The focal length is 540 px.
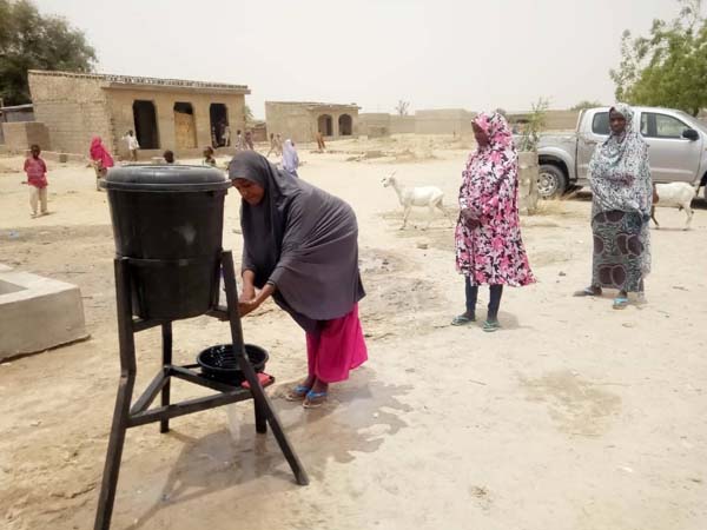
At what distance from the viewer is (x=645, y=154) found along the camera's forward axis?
4539mm

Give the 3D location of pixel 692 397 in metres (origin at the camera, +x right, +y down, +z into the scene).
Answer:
(2.00, 0.78, 3.22)

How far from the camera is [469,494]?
2.42m

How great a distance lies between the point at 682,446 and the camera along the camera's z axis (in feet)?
8.98

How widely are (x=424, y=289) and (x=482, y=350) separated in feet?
5.20

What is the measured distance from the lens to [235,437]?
2.92 m

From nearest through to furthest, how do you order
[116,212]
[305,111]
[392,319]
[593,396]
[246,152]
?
[116,212] → [246,152] → [593,396] → [392,319] → [305,111]

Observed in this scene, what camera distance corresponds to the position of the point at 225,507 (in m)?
2.35

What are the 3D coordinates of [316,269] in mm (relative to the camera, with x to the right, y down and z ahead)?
(-189, 21, 2770)

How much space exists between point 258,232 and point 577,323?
297cm

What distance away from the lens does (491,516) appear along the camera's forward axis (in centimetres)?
228

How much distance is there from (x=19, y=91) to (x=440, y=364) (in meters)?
37.7

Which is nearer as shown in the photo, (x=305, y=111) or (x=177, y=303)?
(x=177, y=303)

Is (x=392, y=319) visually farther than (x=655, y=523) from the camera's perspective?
Yes

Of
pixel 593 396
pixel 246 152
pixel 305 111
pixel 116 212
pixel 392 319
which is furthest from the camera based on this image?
pixel 305 111

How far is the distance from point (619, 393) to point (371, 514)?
185 centimetres

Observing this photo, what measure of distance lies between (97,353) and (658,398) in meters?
3.81

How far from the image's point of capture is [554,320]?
457 cm

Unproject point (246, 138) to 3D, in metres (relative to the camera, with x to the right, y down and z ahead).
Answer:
(-4.29, -5.09, 21.91)

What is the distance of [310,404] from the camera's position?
323 cm

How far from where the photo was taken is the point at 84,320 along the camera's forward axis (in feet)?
14.1

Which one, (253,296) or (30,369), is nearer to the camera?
(253,296)

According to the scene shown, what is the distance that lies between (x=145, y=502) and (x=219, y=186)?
4.68 ft
